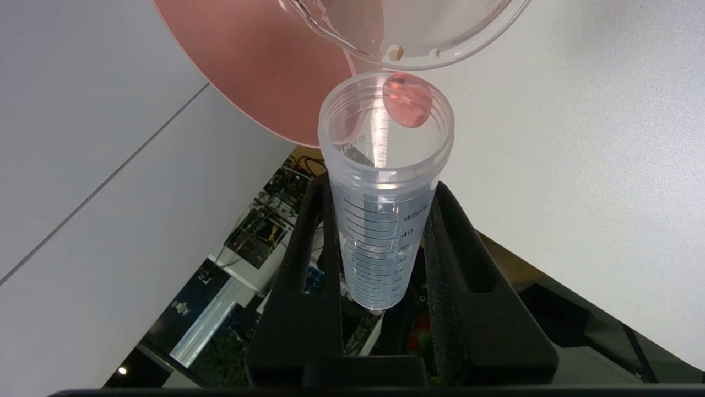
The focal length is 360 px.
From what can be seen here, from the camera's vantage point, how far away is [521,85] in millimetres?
209

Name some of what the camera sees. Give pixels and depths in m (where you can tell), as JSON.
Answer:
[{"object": "pink bowl", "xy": [259, 66], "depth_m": 0.266}, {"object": "red drop", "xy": [407, 102]}]

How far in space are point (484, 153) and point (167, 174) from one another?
1.191ft

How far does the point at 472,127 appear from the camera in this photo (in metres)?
0.259

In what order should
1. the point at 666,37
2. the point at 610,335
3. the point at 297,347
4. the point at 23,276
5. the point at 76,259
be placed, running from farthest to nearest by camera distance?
the point at 610,335 → the point at 76,259 → the point at 23,276 → the point at 666,37 → the point at 297,347

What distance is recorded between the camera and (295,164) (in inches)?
105.43

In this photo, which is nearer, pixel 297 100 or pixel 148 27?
pixel 297 100

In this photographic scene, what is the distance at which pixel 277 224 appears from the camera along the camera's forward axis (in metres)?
2.577

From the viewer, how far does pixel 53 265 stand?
350mm

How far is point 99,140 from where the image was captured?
0.316 meters

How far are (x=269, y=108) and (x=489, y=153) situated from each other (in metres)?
0.170

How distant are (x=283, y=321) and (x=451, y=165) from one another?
0.265 metres

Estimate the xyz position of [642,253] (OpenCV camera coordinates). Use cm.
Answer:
(22.0, 4.4, 26.4)

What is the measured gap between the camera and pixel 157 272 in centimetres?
54.4

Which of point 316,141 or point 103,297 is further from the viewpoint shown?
point 103,297

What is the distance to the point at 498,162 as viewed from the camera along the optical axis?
27.4 cm

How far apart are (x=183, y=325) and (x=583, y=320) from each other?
101.06 inches

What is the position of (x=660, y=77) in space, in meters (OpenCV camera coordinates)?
(0.145, -0.055, 0.165)
